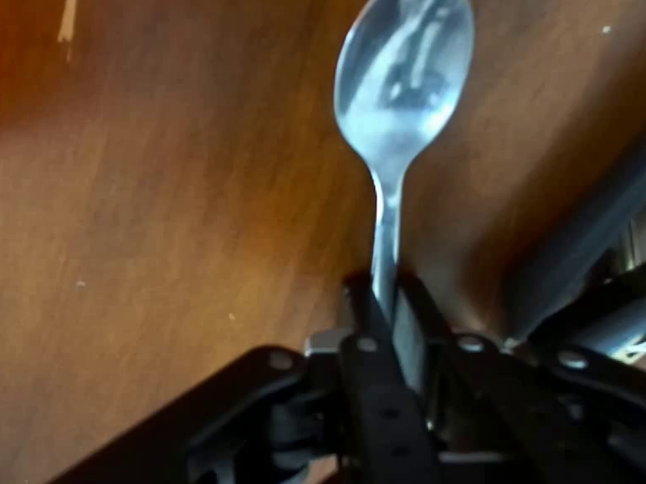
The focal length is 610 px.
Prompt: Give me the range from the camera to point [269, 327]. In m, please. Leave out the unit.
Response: 0.173

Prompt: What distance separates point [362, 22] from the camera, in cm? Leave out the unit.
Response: 13.5

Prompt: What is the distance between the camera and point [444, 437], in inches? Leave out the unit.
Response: 5.1

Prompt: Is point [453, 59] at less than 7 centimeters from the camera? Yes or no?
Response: No.

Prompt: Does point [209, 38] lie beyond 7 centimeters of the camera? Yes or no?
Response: Yes.

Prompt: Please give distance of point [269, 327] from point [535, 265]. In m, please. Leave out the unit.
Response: 0.072

